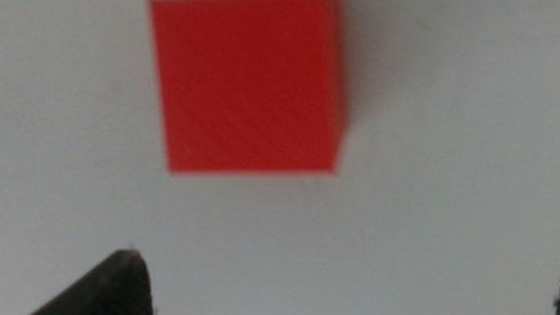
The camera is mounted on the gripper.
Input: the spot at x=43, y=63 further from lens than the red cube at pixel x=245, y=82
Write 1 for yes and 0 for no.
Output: 1
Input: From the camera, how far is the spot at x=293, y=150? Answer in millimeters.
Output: 182 millimeters
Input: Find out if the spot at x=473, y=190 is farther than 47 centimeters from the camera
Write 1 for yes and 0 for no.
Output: 0
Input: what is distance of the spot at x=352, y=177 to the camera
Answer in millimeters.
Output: 238 millimeters
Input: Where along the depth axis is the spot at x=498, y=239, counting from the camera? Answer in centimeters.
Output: 23.6 centimeters
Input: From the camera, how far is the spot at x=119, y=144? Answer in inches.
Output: 9.7 inches
